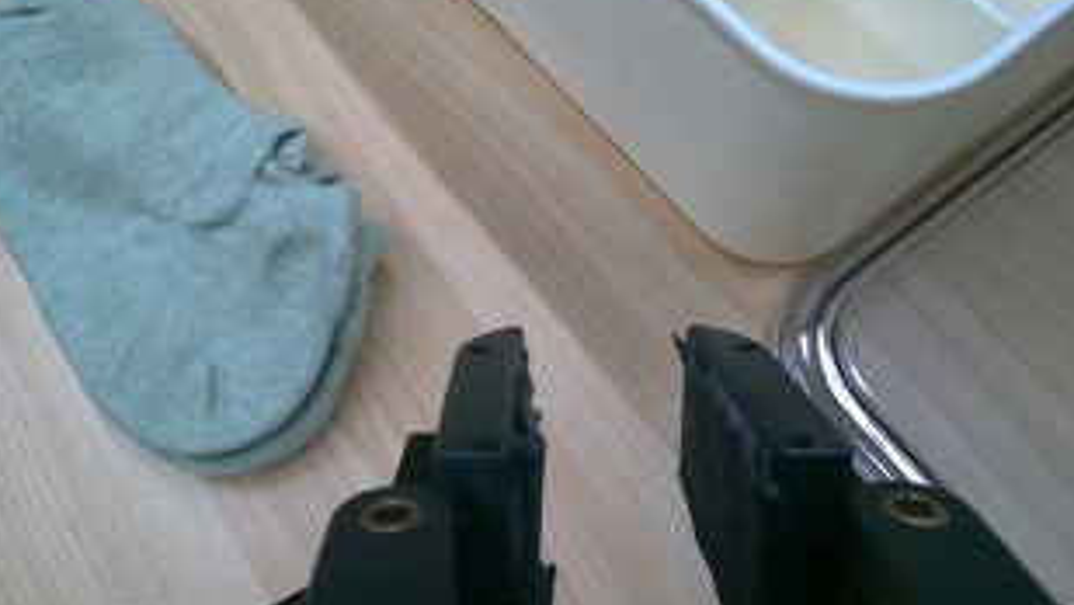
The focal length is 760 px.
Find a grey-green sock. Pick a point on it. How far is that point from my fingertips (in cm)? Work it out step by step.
Where the fingertips would meet: at (600, 381), depth ≈ 11.2 cm
Grey-green sock: at (175, 220), depth ≈ 19.5 cm
Forward = object depth - fingertip depth = 19.5 - 11.2 = 8.3 cm
Right of the fingertips ≈ -10.3 cm
Down from the fingertips ≈ -3.7 cm
Distance = √(forward² + right² + down²) = √(8.3² + (-10.3)² + (-3.7)²) = 13.7 cm
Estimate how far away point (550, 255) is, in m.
0.20
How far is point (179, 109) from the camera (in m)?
0.20
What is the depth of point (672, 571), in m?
0.17
